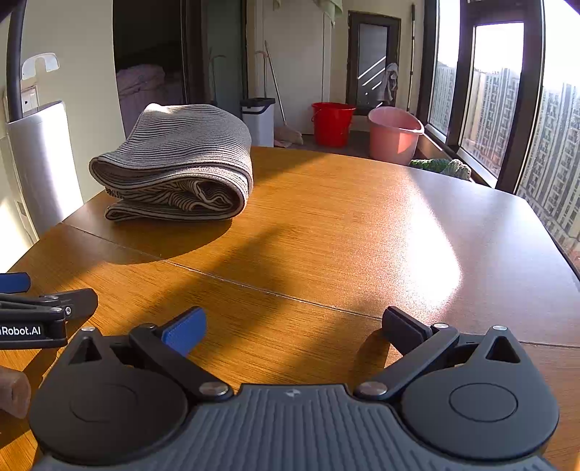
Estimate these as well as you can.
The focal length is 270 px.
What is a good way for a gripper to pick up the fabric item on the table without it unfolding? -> Grip all the folded layers together and lift slowly.
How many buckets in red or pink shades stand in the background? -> Two
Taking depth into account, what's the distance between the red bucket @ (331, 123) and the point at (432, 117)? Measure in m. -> 0.91
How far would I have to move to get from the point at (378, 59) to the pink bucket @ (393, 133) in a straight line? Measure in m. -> 0.88
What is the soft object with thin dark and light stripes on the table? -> It is a folded piece of striped fabric.
